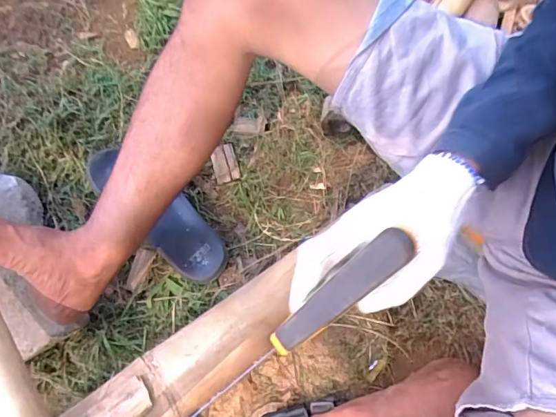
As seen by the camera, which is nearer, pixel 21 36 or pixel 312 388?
pixel 312 388

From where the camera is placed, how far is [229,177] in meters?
0.75

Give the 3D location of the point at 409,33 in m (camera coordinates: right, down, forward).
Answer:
(0.131, -0.176, 0.450)

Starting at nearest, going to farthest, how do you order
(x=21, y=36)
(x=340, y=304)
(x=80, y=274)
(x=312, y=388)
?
(x=340, y=304) < (x=80, y=274) < (x=312, y=388) < (x=21, y=36)

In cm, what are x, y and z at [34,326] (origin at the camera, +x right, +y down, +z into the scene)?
(-32.9, 16.0, 57.1)

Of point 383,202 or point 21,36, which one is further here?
point 21,36

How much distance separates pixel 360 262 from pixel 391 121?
0.768 ft

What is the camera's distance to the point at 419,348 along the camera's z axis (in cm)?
66.5

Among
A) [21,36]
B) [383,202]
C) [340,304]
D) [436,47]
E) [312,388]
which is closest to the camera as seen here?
[340,304]

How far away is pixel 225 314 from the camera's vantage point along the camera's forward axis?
551 mm

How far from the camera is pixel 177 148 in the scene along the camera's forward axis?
1.584 feet

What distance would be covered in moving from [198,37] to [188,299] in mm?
375

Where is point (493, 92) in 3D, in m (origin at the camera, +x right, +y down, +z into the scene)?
(0.180, -0.097, 0.379)

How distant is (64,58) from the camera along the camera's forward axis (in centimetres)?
71.7

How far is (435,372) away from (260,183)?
382mm

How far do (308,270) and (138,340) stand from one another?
0.40m

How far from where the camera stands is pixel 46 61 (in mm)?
711

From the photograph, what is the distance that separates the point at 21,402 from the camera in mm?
406

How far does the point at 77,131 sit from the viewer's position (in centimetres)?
70.9

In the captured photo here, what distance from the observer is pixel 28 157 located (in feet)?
2.23

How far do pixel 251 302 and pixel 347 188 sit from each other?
295 millimetres

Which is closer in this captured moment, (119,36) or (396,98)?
(396,98)

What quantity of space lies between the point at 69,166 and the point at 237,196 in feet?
0.93
